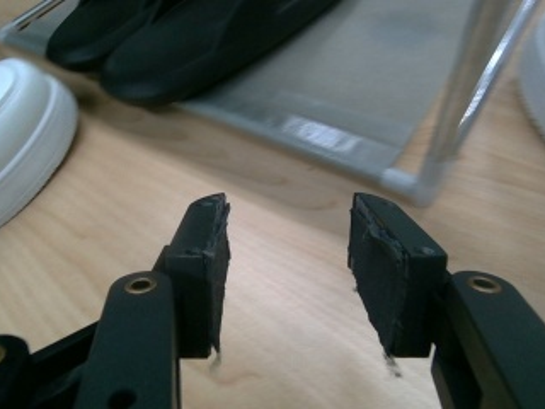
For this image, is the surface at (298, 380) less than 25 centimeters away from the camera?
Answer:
yep
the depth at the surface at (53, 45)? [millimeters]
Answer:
299 millimeters or so.
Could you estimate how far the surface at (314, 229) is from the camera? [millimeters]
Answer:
The surface at (314, 229) sits about 201 millimeters away.
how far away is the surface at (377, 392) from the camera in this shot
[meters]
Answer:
Roughly 0.153 meters.
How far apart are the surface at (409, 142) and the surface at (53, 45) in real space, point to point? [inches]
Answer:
They're about 11.4 inches apart.
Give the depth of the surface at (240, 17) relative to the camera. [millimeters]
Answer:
I'd estimate 256 millimeters.
